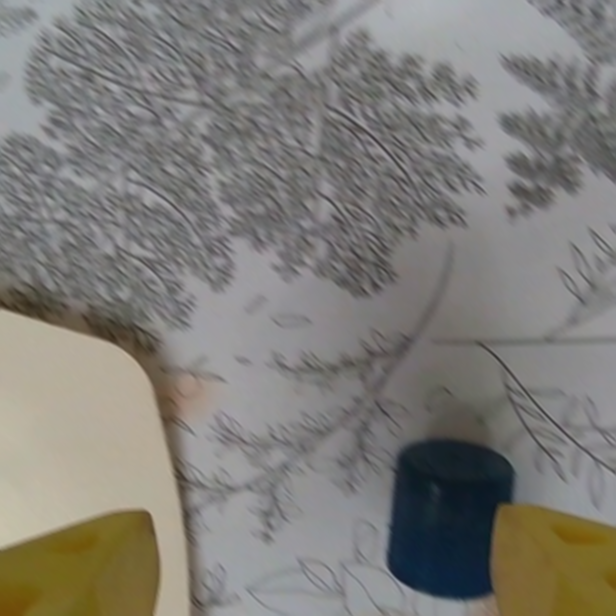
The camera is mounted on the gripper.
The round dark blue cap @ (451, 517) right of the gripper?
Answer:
yes
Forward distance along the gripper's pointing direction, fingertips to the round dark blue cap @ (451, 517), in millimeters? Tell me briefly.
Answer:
Still 30mm.
